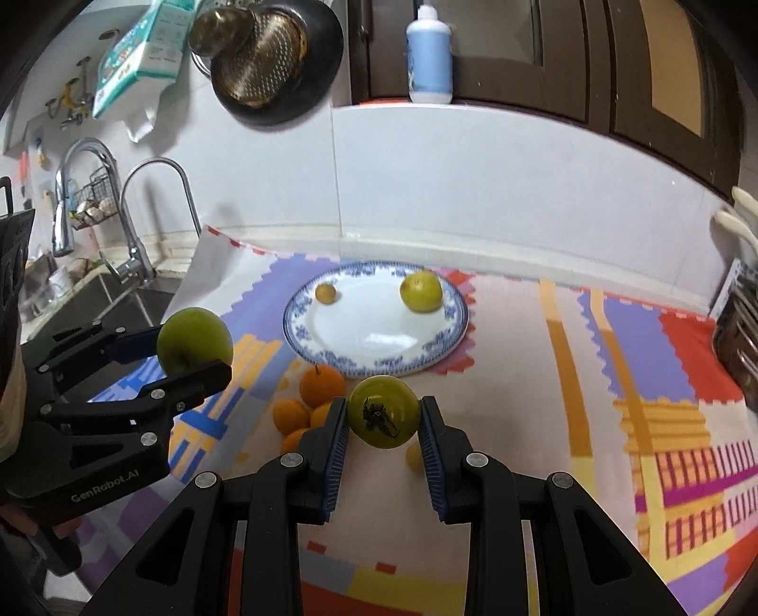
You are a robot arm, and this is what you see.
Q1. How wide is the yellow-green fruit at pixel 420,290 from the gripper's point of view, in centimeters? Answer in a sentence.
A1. The yellow-green fruit at pixel 420,290 measures 5.1 centimeters across.

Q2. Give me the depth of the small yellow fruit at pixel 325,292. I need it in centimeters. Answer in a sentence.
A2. From where the picture was taken, the small yellow fruit at pixel 325,292 is about 36.1 centimeters away.

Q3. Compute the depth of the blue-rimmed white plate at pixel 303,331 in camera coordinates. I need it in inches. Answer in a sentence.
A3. In this image, the depth of the blue-rimmed white plate at pixel 303,331 is roughly 12.6 inches.

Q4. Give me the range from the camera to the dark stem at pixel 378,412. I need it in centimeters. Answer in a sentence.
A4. From the viewpoint of this photo, the dark stem at pixel 378,412 is 10.2 centimeters away.

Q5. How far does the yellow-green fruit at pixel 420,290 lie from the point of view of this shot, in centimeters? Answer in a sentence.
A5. In camera coordinates, the yellow-green fruit at pixel 420,290 has a depth of 32.5 centimeters.

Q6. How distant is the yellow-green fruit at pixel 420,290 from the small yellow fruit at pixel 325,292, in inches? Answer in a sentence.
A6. The direct distance between the small yellow fruit at pixel 325,292 and the yellow-green fruit at pixel 420,290 works out to 4.8 inches.

